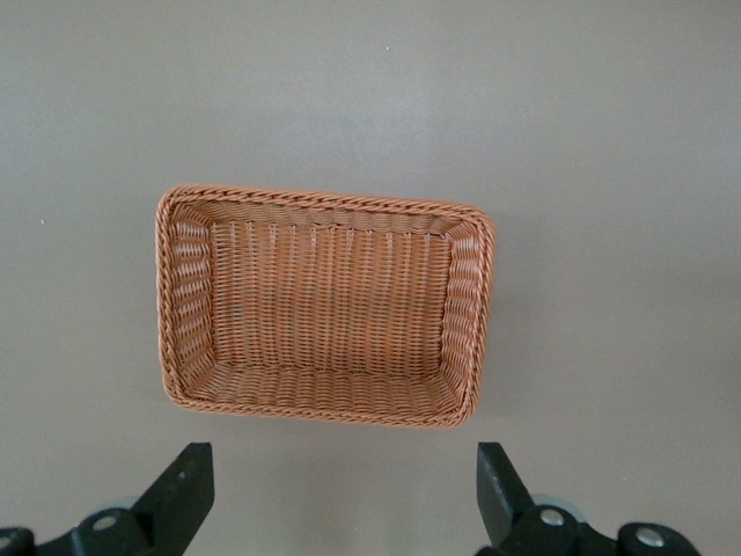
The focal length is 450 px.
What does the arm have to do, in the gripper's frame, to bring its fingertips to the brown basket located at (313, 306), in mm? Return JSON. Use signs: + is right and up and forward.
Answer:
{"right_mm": -61, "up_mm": 4, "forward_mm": 358}
